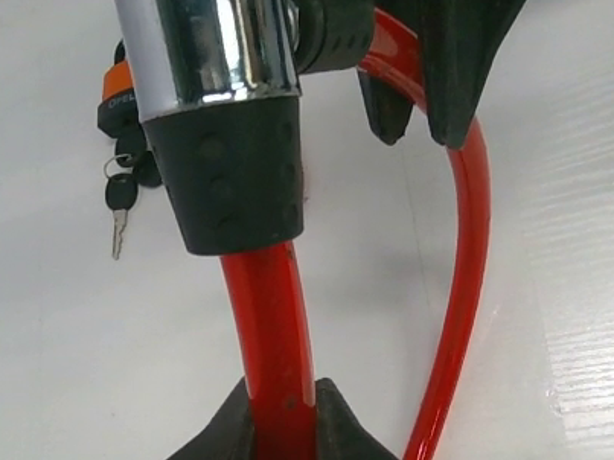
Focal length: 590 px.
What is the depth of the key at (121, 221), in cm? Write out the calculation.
Actual size ≈ 4.6 cm
Opposite edges: (121, 174), (121, 249)
Size in pixels = 249 − 174 = 75 px
Depth = focal length × actual size ÷ size in pixels = 590 × 4.6 ÷ 75 = 36.2 cm
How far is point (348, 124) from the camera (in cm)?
31.7
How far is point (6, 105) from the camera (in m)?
0.434
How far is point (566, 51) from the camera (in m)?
0.279
